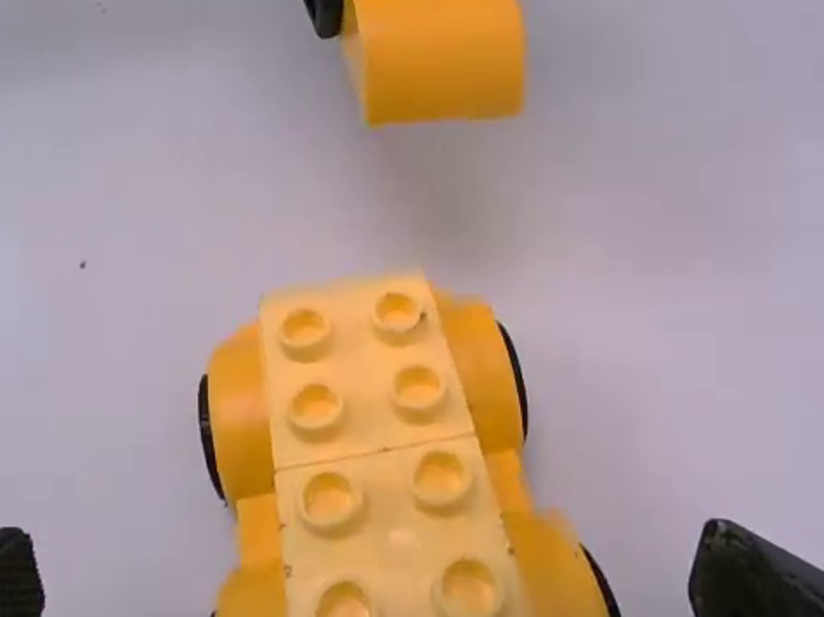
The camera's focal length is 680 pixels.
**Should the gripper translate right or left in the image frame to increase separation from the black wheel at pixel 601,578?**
left

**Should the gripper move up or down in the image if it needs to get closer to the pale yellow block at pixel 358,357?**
up

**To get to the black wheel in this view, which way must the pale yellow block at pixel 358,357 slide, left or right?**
right

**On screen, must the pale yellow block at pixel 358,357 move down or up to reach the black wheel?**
down

